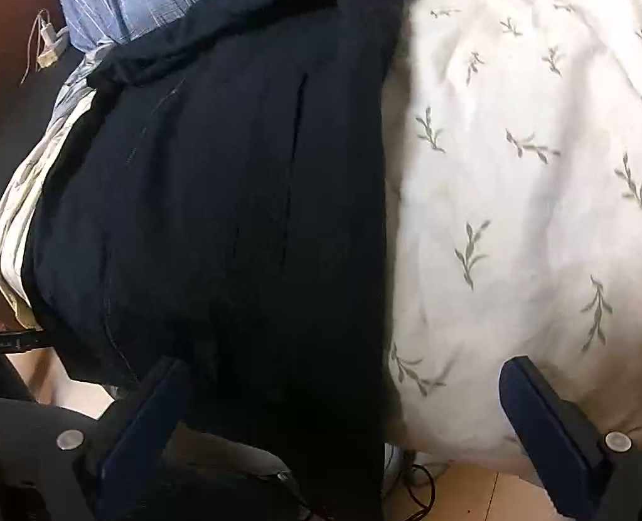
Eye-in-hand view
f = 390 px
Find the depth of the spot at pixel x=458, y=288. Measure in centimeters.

13.2

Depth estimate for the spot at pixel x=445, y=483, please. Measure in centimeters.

40.1

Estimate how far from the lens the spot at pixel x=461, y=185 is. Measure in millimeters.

142

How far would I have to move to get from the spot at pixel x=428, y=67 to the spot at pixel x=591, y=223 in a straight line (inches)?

4.6

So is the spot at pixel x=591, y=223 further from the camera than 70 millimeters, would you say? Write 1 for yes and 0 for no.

1

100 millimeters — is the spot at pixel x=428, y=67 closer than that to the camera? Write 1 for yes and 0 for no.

0

